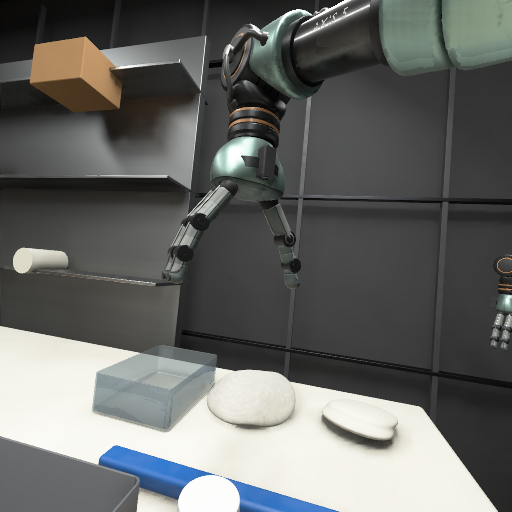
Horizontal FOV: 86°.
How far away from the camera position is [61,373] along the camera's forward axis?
2.639 ft

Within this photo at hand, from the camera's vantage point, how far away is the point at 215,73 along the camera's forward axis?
5.594ft

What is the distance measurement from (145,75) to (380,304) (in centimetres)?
157.6

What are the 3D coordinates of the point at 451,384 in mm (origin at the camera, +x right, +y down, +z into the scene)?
(923, 607, 1285)

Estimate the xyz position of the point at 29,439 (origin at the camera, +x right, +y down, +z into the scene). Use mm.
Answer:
(-428, 347, 515)

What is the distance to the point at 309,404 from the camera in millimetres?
752

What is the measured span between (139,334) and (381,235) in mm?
1318

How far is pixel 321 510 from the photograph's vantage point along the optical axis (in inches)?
15.07

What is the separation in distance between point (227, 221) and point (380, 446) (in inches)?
50.29

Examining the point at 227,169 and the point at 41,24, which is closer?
the point at 227,169

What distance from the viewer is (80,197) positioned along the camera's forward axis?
1.485 meters

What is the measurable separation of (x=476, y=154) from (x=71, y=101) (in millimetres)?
1962

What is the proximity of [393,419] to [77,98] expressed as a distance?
1716mm

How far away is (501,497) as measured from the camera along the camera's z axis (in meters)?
1.209

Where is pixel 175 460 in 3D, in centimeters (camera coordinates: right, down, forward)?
(-14.6, 37.2, 49.5)

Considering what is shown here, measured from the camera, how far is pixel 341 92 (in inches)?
59.21

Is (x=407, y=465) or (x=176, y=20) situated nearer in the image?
(x=407, y=465)

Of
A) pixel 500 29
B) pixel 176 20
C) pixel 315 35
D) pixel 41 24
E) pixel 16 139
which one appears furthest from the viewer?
pixel 41 24

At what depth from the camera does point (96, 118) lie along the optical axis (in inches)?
58.84

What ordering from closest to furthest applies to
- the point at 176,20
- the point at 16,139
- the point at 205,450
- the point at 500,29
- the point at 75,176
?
1. the point at 500,29
2. the point at 205,450
3. the point at 75,176
4. the point at 16,139
5. the point at 176,20

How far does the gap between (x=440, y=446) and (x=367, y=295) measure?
0.836m

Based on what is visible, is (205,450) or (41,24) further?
(41,24)

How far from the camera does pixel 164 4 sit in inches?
72.27
